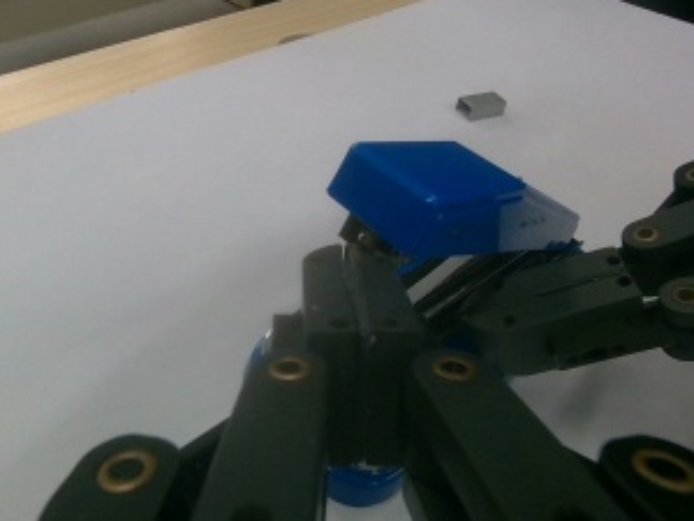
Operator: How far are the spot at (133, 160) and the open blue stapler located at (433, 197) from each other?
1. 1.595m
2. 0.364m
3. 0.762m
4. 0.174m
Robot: 4. 0.174m
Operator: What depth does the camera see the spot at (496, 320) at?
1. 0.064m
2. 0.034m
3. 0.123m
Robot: 3. 0.123m
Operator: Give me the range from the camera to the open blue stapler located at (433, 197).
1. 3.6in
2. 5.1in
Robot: 1. 3.6in
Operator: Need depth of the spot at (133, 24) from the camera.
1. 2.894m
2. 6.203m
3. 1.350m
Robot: 3. 1.350m
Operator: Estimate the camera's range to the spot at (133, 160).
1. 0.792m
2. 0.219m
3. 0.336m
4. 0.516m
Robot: 2. 0.219m
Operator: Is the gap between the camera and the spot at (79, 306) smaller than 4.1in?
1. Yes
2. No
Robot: 2. No
